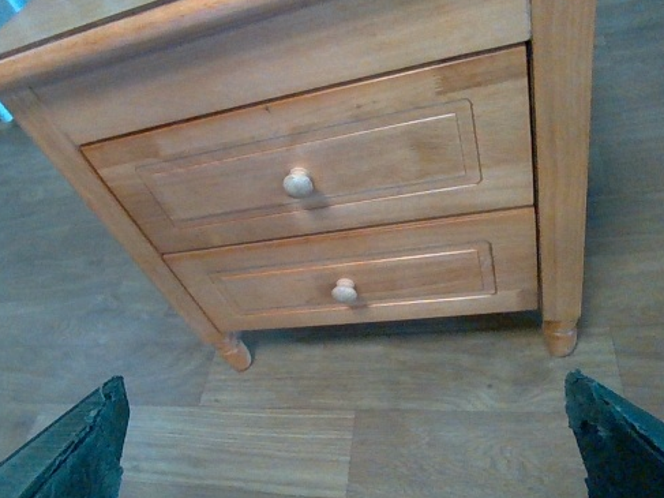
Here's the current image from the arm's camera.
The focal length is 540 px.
- L/R offset to the drawer at (464, 265) from the tips?
- For the drawer at (464, 265): 15.1 centimeters to the right.
- With 17 centimeters more along my pointing direction, would I still be short of the drawer at (464, 265)? Answer yes or no.
- yes
- I want to know the distance between the gripper fingertips and the round pale knob at (297, 183).
- 35.9 centimeters, roughly.
